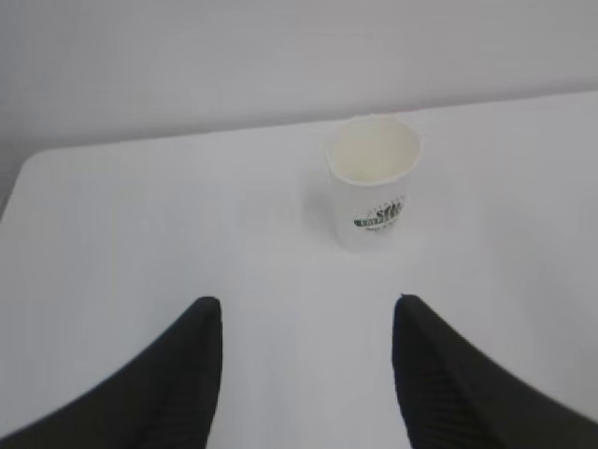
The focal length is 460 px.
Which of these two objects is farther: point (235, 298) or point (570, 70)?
point (570, 70)

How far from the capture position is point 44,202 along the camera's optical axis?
1.787 ft

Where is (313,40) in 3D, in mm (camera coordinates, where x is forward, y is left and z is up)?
(552, -17, 201)

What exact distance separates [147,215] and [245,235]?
0.390ft

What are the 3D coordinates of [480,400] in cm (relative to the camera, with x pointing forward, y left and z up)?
(7.4, -2.9, -3.1)

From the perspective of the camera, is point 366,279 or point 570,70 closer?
point 366,279

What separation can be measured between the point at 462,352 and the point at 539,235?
44.9 centimetres

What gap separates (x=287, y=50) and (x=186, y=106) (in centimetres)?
15.3

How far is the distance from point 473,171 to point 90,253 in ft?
1.45

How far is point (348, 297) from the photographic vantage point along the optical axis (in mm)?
444

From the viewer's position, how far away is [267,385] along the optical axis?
391 mm

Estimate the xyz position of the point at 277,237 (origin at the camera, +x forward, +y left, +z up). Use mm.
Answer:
(497, 24, -30)

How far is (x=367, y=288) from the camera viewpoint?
450mm

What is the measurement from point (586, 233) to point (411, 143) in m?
0.22

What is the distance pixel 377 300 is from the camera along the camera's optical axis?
1.445 feet

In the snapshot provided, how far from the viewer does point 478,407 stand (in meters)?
0.07

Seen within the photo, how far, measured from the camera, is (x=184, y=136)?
2.105ft

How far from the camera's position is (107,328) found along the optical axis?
1.421ft

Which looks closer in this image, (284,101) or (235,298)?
(235,298)

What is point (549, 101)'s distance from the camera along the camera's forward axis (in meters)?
0.63

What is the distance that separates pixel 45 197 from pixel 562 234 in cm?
57.9
